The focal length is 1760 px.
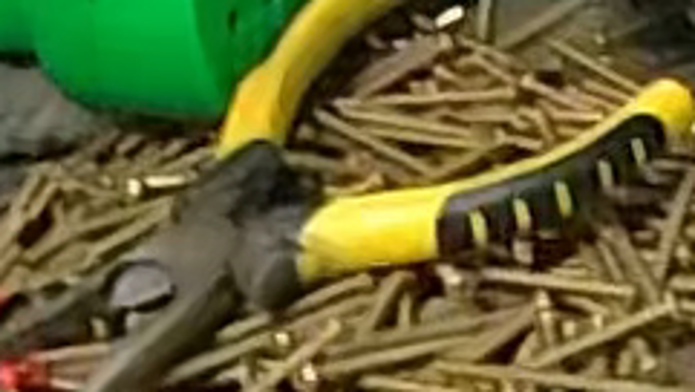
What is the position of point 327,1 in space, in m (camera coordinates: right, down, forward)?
(-0.005, -0.044, 0.401)

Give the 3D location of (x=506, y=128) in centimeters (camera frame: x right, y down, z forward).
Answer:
(3.7, -1.6, 40.4)

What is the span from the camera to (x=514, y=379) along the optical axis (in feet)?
1.11

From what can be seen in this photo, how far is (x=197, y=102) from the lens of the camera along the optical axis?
1.310 feet

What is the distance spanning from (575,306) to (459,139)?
0.06 metres

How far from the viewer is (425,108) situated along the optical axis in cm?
41.2

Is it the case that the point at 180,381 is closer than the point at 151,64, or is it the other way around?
the point at 180,381

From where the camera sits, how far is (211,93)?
0.40 meters

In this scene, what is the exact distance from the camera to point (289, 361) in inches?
13.72

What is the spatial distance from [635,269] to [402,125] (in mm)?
71

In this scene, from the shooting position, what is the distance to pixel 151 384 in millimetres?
351

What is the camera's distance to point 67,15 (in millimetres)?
406

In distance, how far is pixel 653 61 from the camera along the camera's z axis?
454 mm

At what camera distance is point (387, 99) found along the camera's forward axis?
0.42 metres

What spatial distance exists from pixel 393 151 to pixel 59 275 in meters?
0.08

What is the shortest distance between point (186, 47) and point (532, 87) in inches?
3.28

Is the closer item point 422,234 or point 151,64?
point 422,234

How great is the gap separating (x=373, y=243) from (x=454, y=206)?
0.059ft

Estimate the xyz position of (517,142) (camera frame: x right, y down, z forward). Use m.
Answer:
(0.039, -0.012, 0.398)
